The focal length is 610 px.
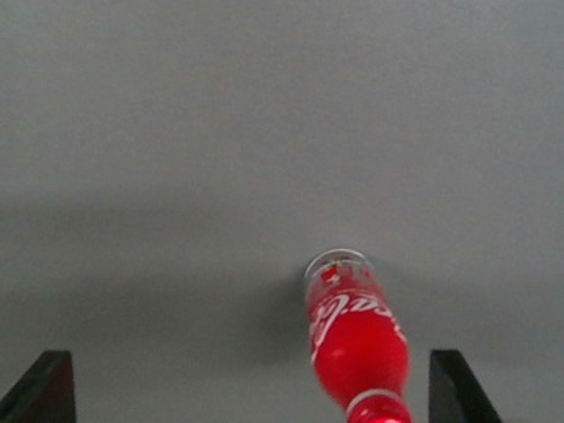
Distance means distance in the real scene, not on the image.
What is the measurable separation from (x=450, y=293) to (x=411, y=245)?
0.05 m

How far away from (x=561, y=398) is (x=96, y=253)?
1.171ft

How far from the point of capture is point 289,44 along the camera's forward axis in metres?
0.39

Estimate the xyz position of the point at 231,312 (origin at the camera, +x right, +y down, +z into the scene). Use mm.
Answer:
(-36, 71, 440)

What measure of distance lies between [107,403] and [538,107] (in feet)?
1.22

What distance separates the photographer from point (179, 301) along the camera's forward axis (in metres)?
0.44

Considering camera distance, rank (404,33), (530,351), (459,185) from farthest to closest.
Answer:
1. (530,351)
2. (459,185)
3. (404,33)

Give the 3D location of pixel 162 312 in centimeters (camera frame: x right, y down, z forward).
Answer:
(-8.5, 7.1, 43.9)

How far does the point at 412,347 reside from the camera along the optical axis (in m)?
0.45

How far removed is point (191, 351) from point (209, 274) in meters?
0.06

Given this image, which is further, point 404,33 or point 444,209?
point 444,209

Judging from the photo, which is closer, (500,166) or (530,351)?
(500,166)

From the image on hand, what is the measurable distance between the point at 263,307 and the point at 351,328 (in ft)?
0.44

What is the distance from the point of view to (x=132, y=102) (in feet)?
1.32

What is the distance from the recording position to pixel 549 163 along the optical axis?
0.42m

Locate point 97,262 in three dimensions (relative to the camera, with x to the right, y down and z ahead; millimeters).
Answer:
(-129, 35, 429)

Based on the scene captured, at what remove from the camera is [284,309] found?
1.442ft

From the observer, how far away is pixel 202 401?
45.6 centimetres

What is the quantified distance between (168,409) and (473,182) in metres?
0.28

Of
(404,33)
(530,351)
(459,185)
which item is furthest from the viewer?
(530,351)

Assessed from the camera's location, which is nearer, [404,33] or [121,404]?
[404,33]

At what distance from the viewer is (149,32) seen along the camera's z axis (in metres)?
0.39

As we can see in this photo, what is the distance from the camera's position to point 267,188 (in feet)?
1.37
